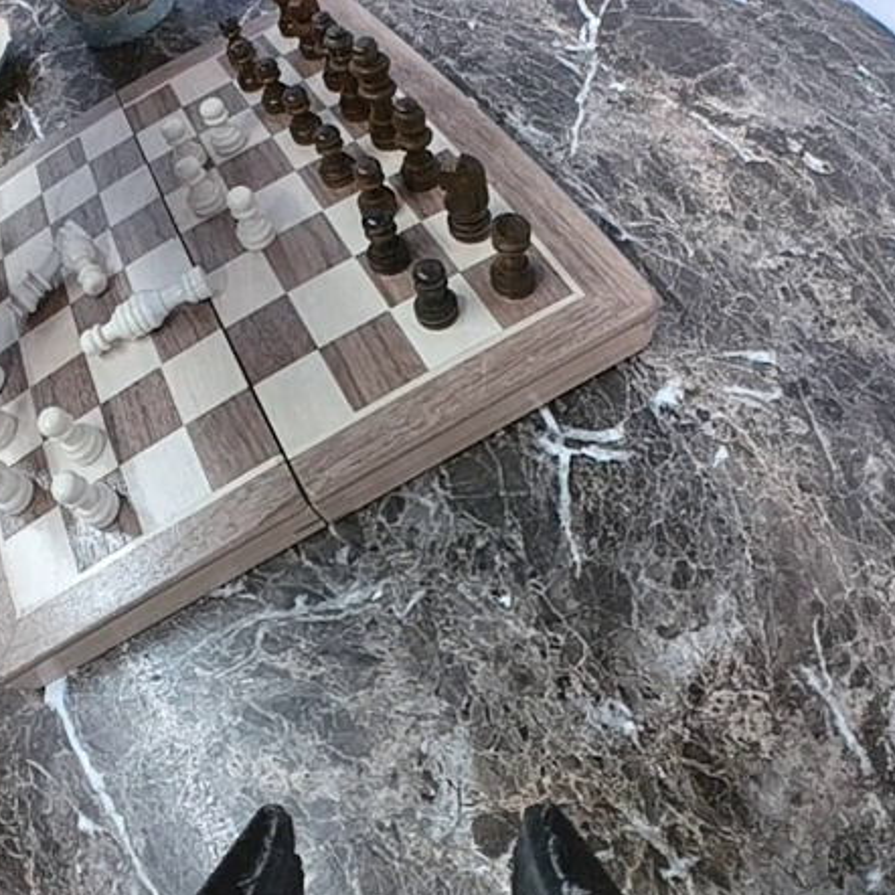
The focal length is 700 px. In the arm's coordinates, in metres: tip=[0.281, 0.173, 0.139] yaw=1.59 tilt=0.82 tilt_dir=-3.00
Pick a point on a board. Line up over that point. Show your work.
Board: pixel (290, 397)
Going straight down, the gripper lands at: (458, 782)
Gap right in the image ~ -0.056 m
Gap up in the image ~ 0.130 m
Image right, in the arm's axes = (cos(yaw), sin(yaw)) = (cos(1.59), sin(1.59)) = (-0.019, 1.000)
Image up, in the arm's axes = (-sin(yaw), cos(yaw)) = (-1.000, -0.019)
Move = gap right * image right + gap up * image up = -0.056 * (-0.019, 1.000) + 0.130 * (-1.000, -0.019) = (-0.129, -0.058) m
Target = tip + move = (0.281, 0.173) + (-0.129, -0.058) = (0.152, 0.115) m
Length of the move = sqrt((-0.129)**2 + (-0.058)**2) = 0.141 m
Lined up already (within 0.02 m)? 0.141 >= 0.02, so no
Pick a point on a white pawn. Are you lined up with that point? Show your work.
White pawn: pixel (96, 505)
Going straight down, the gripper lands at: (458, 782)
Gap right in the image ~ -0.123 m
Gap up in the image ~ 0.090 m
Image right, in the arm's axes = (cos(yaw), sin(yaw)) = (cos(1.59), sin(1.59)) = (-0.019, 1.000)
Image up, in the arm's axes = (-sin(yaw), cos(yaw)) = (-1.000, -0.019)
Move = gap right * image right + gap up * image up = -0.123 * (-0.019, 1.000) + 0.090 * (-1.000, -0.019) = (-0.088, -0.125) m
Target = tip + move = (0.281, 0.173) + (-0.088, -0.125) = (0.193, 0.048) m
Length of the move = sqrt((-0.088)**2 + (-0.125)**2) = 0.153 m
Lined up (within 0.02 m)? 0.153 >= 0.02, so no
